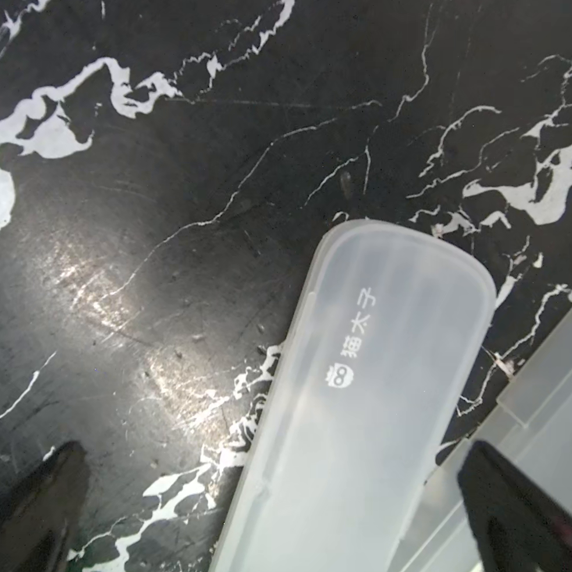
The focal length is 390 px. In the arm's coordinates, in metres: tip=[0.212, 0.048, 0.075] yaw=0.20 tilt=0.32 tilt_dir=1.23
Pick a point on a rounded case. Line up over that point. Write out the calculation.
Rounded case: at (367, 416)
Where the gripper would land: (250, 340)
Offset right in the picture ≈ 0.045 m
Offset up in the picture ≈ -0.026 m
Picture right, in the arm's axes = (cos(yaw), sin(yaw)) = (cos(0.20), sin(0.20)) = (0.980, 0.199)
Picture up, in the arm's axes = (-sin(yaw), cos(yaw)) = (-0.199, 0.980)
Move = offset right · picture right + offset up · picture up = 0.045 · (0.980, 0.199) + (-0.026) · (-0.199, 0.980) = (0.049, -0.017) m
Goal = tip + move = (0.212, 0.048) + (0.049, -0.017) = (0.261, 0.031) m
Distance to move = √(0.049² + (-0.017)²) = 0.052 m
Already lined up (within 0.02 m)? 0.052 ≥ 0.02, so no
